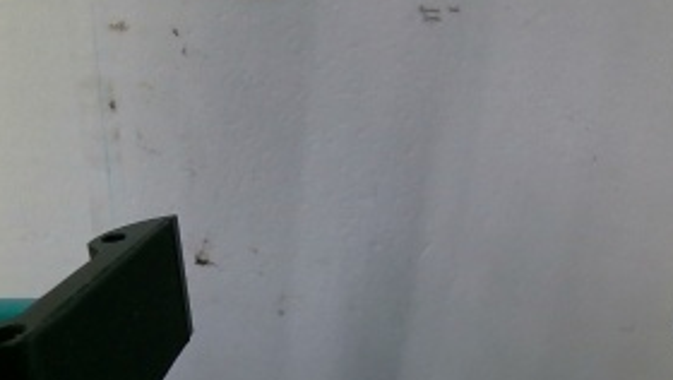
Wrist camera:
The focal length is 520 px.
Prompt: How far back from the lens is the surface at column 304, row 181? Round it.
Response: About 23 centimeters.

Prompt: Is the surface at column 354, row 251 more distant from the camera than 10 centimeters?
Response: Yes.

Prompt: Please report the distance between the lens and the surface at column 140, row 61. Round it.
Response: About 22 centimeters.

Prompt: What's the distance from my viewpoint to the surface at column 623, row 349? Round it.
Response: About 22 centimeters.

Prompt: What is the distance between the camera and the surface at column 354, row 13? Round it.
Response: About 21 centimeters.

Prompt: From the camera, how far is the surface at column 602, row 268? Round it.
Response: About 22 centimeters.

